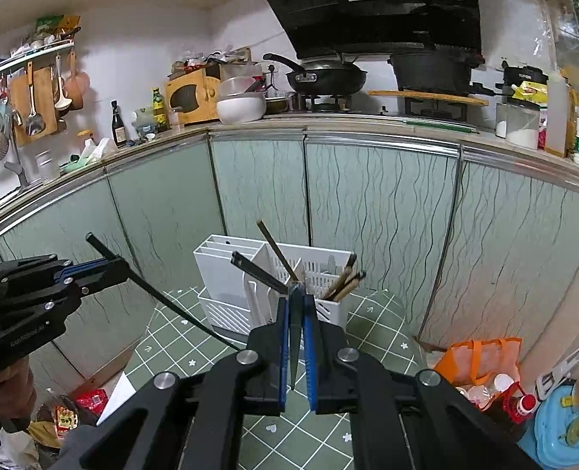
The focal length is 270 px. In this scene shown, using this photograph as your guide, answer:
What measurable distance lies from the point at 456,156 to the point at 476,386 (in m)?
0.614

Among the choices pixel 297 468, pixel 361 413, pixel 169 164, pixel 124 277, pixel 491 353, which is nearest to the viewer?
pixel 361 413

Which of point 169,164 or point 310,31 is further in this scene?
point 310,31

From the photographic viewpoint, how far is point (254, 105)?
0.875m

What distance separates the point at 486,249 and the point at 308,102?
35.50 inches

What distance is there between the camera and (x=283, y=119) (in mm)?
828

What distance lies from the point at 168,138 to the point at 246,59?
27.43 inches

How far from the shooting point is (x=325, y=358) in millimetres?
81

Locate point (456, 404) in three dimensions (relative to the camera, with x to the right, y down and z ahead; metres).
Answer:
(0.047, 0.047, 0.051)

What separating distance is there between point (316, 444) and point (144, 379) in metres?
0.324

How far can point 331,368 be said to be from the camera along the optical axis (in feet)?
0.250

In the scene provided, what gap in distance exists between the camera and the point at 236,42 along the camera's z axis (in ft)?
4.402

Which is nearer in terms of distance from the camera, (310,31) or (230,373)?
(230,373)

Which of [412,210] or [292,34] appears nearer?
[412,210]

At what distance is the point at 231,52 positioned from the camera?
3.583 ft

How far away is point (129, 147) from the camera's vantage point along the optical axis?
778 millimetres

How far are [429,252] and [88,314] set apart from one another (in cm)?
113.8

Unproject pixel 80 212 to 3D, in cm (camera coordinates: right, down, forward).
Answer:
(-66.3, -7.6, 64.2)

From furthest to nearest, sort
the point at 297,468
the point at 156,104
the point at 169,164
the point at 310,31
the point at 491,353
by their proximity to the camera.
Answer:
the point at 156,104 → the point at 310,31 → the point at 169,164 → the point at 491,353 → the point at 297,468

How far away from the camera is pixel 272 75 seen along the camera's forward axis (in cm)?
133.6

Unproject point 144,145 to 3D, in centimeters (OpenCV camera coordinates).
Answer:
(-50.6, -31.7, 78.6)

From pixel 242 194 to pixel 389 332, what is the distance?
777 mm

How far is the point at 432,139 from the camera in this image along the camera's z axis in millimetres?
550
